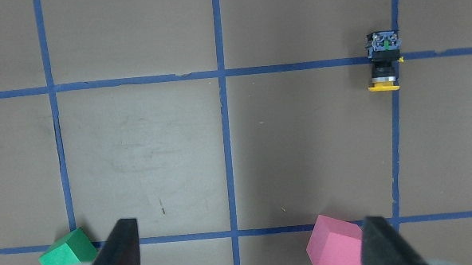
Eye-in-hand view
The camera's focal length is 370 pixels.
**If the green cube seen at x=74, y=248 is the target, is a rightward correction in the camera view the wrong move?**
yes

**If the image were mirrored left-to-right, which side would the pink cube seen at x=334, y=244 be on relative to the green cube seen at x=74, y=248, right or left?**
left

